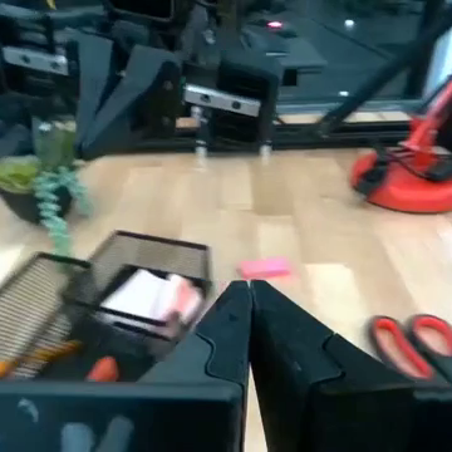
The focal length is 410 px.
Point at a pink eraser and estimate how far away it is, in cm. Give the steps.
Location: (273, 268)
Edges: (240, 271), (287, 265)
Span in the image = √((287 − 240)² + (271 − 265)²) = 47 px
Actual span ≈ 5.1 cm
Distance from the camera = focal length × actual span / span in the image = 410 × 5.1 / 47 = 44.5 cm
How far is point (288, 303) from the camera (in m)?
0.089
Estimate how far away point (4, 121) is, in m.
3.330
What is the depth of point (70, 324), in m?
0.313
